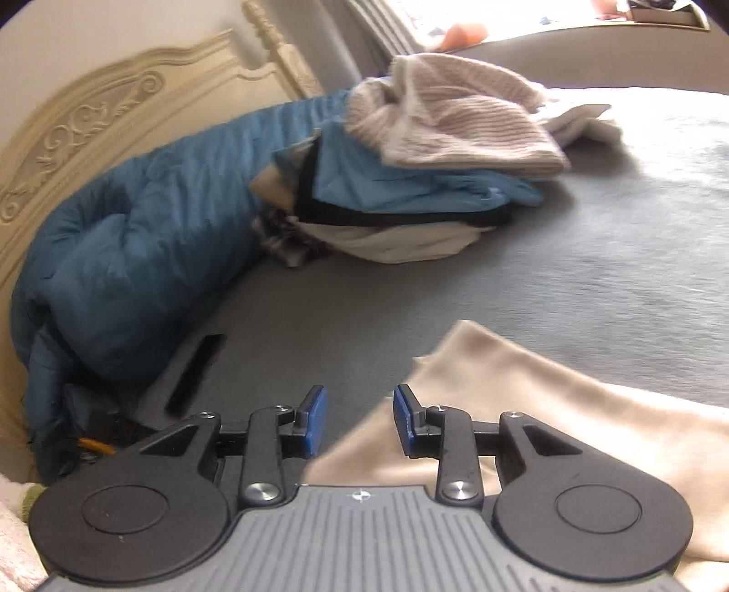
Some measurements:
Input: Please report the distance between the lens and point column 184, row 157.
A) 65.5 cm B) 109.1 cm C) 39.4 cm D) 181.6 cm
Output: A)
Input: So how far is point column 567, row 353 from point column 136, row 368?
A) 136.2 cm B) 69.0 cm C) 34.9 cm D) 17.7 cm
Output: B)
Input: I'd like to know which is nearer the camera: point column 377, row 385 or point column 136, row 368.
A) point column 136, row 368 B) point column 377, row 385
Output: B)
Input: Which is closest to the camera between point column 567, row 353 and point column 229, row 87?
A) point column 229, row 87 B) point column 567, row 353
Output: B)
Input: please estimate depth for point column 202, row 351
A) 82.4 cm B) 55.2 cm C) 123.0 cm
Output: B)
Input: Measure the straight-line distance from point column 312, row 333 to point column 377, row 385.
A) 23.0 cm B) 14.1 cm
Output: B)
Input: How far back from the lens is point column 312, row 333?
A) 21.0 cm B) 42.4 cm C) 10.4 cm D) 5.1 cm
Output: B)
